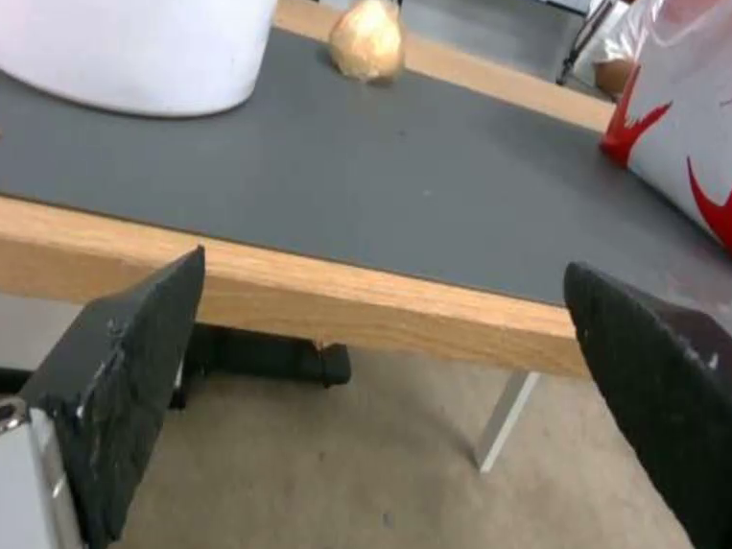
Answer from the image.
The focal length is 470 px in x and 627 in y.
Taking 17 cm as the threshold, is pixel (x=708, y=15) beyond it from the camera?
yep
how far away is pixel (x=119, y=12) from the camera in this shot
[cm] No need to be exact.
Looks like 25 cm.
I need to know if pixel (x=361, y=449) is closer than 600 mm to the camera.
nope
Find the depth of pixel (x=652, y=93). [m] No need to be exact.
Roughly 0.51 m.
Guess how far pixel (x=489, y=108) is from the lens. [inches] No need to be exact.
24 in or so.
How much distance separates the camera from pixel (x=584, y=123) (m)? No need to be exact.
That's 0.72 m.
